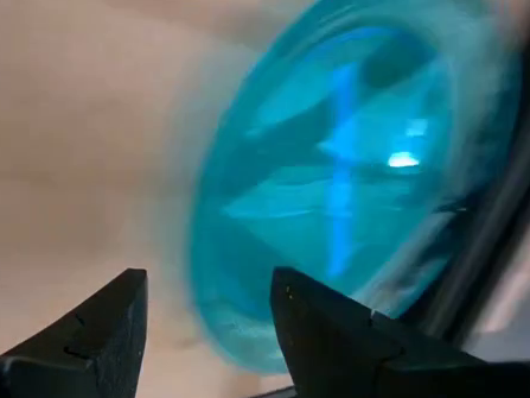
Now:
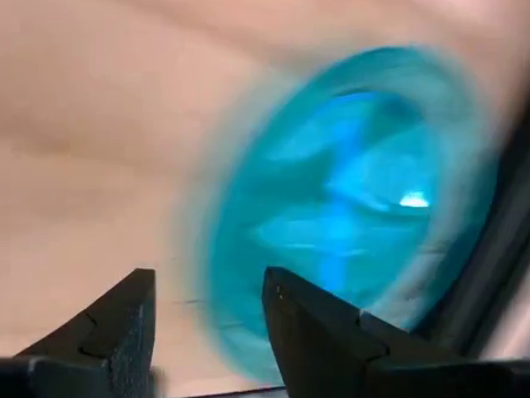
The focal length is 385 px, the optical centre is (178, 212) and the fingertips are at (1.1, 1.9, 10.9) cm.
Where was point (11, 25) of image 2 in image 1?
out of view
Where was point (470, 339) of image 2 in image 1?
[460, 315]
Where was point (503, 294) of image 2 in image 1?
[501, 257]
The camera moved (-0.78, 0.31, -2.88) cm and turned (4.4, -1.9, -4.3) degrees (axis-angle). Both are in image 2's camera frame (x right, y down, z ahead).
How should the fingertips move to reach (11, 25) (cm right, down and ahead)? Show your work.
Same point in image 1: out of view, so can't triangulate
Depth ≈ 10.0 cm
Right of the camera = (x − centre x) × depth ÷ focal length = (11 − 178) × 10.0 ÷ 385 = -4.3 cm
Down from the camera = (y − centre y) × depth ÷ focal length = (25 − 212) × 10.0 ÷ 385 = -4.9 cm
From the fingertips = (right, down, depth) − fingertips = (-4.3, -4.9, 10.0) − (1.1, 1.9, 10.9) = (-5.4, -6.8, -0.9) cm
Would closing now pinch that exact spot? no
